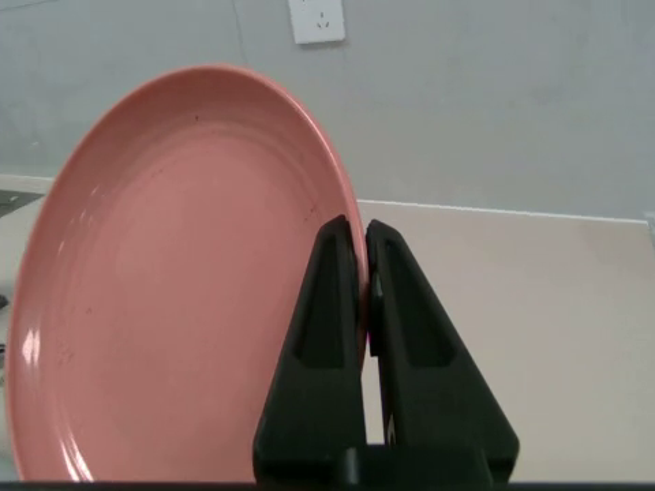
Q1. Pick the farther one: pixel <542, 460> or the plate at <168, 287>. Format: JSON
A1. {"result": "pixel <542, 460>"}

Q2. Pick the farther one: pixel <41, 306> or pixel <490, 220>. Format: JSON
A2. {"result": "pixel <490, 220>"}

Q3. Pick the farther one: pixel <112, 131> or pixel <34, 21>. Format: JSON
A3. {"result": "pixel <34, 21>"}

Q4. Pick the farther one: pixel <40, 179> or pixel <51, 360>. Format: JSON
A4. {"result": "pixel <40, 179>"}

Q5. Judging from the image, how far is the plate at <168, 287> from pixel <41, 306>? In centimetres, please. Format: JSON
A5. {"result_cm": 5.9}

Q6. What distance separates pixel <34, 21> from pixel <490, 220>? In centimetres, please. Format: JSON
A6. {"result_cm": 94.8}

